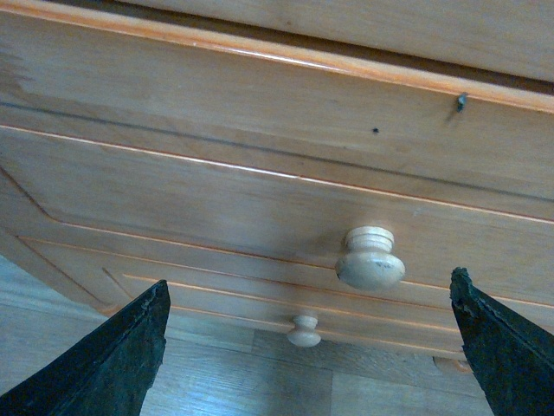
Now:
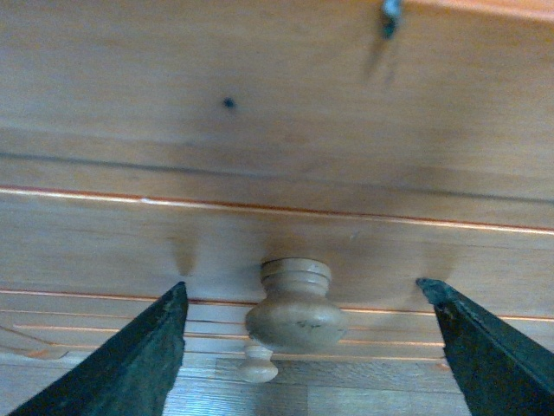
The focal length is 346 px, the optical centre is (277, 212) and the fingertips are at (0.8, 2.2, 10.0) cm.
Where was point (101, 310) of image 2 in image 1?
[205, 263]
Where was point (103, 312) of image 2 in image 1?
[206, 266]
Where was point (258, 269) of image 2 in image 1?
[345, 233]
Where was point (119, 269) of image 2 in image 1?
[248, 229]
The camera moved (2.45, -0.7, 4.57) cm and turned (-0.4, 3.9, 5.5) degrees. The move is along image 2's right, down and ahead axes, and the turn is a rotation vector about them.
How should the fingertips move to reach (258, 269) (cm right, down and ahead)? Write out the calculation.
Match in image 1: (345, 233)
Lens distortion: small
Without the rotation = (345, 233) rotated by (0.4, -3.9, -5.5) degrees = (322, 225)
Disparity in x = 322 - 258 = 64 px
Pixels from centre = 322 - 277 = 45 px
Depth = (focal length * move right - pixels from centre * move ahead) / disparity = (346 * 2.45 - 45 * 4.57) / 64 = (847.7 - 205.65) / 64 = 642.05 / 64 = 10.0 cm
Right of the camera = (x - centre x) * depth / focal length = (258 - 277) * 10.0 / 346 = -0.5 cm
Down from the camera = (y - centre y) * depth / focal length = (269 - 212) * 10.0 / 346 = 1.6 cm
From the fingertips = (right, down, depth) - fingertips = (-0.5, 1.6, 10.0) - (0.8, 2.2, 10.0) = (-1.3, -0.6, 0.0) cm
If I closed now, would that point be between the fingertips? yes
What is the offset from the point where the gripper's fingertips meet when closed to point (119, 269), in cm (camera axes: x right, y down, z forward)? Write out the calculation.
Match in image 1: (248, 229)
Lens distortion: small
Without the rotation = (248, 229) rotated by (0.4, -3.9, -5.5) degrees = (226, 231)
Disparity in x = 226 - 119 = 107 px
Pixels from centre = 226 - 277 = -51 px
Depth = (focal length * move right - pixels from centre * move ahead) / disparity = (346 * 2.45 - (-51) * 4.57) / 107 = (847.7 - (-233.07)) / 107 = 1080.77 / 107 = 10.1 cm
Right of the camera = (x - centre x) * depth / focal length = (119 - 277) * 10.1 / 346 = -4.6 cm
Down from the camera = (y - centre y) * depth / focal length = (269 - 212) * 10.1 / 346 = 1.7 cm
From the fingertips = (right, down, depth) - fingertips = (-4.6, 1.7, 10.1) - (0.8, 2.2, 10.0) = (-5.4, -0.5, 0.1) cm
If I closed now, would that point be between the fingertips? no
